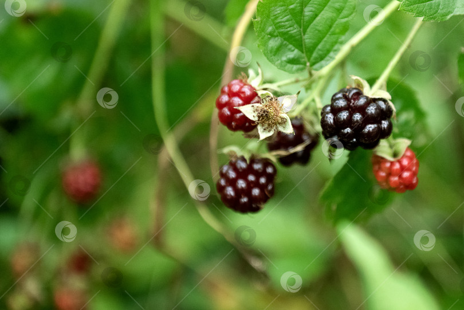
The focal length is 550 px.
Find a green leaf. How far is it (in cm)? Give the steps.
Position in the image: (354, 190)
Opposite edges: (337, 221), (370, 150)
Size in the image = √((370 - 337)² + (221 - 150)²) = 78 px
Real size ≈ 2.4 cm
Depth = focal length · real size / size in the image = 550 · 2.4 / 78 = 16.9 cm
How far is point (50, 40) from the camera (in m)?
0.228
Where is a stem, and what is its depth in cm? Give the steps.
Position in the image: (396, 57)
Opposite edges: (373, 92), (421, 19)
Size in the image = √((421 - 373)² + (92 - 19)²) = 87 px
Real size ≈ 2.3 cm
Depth = focal length · real size / size in the image = 550 · 2.3 / 87 = 14.5 cm
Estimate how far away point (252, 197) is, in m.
0.159
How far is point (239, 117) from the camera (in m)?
0.145
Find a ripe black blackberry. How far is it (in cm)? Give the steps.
Position in the image: (356, 119)
Opposite edges: (321, 114), (391, 124)
Size in the image = √((391 - 321)² + (124 - 114)²) = 71 px
Real size ≈ 1.8 cm
Depth = focal length · real size / size in the image = 550 · 1.8 / 71 = 13.9 cm
